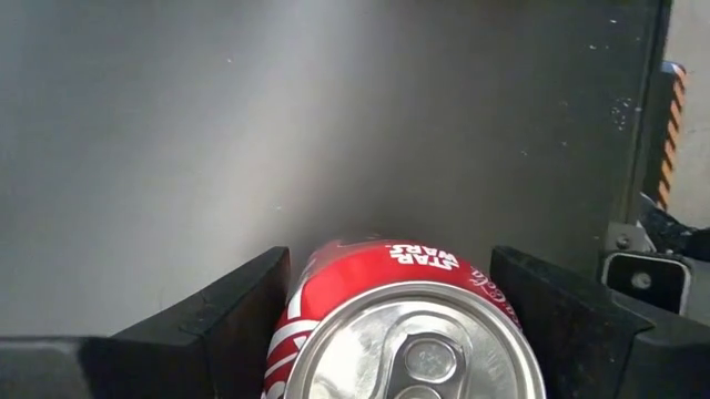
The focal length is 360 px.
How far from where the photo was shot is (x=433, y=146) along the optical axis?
199 mm

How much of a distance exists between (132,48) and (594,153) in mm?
263

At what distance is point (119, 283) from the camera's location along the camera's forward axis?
0.605 ft

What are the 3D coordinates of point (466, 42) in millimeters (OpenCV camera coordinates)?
(62, -91, 203)

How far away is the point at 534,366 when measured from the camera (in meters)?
0.072

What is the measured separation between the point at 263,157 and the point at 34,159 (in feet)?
0.385

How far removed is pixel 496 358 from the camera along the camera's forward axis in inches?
2.86

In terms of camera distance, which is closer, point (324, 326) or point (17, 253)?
point (324, 326)

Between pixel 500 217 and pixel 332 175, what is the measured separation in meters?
0.096

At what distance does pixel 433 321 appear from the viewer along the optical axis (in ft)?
0.239

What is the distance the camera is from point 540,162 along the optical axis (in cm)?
20.2

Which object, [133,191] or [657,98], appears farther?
[657,98]

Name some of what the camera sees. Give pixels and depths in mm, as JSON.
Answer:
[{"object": "red soda can", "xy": [401, 321], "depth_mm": 72}]

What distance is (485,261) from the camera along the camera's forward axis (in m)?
0.197

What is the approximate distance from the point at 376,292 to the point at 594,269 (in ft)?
0.605

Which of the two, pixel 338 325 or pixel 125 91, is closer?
pixel 338 325

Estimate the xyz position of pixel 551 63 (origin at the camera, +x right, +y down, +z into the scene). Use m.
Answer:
(0.112, -0.080, 0.206)

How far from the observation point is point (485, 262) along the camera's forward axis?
0.197 meters
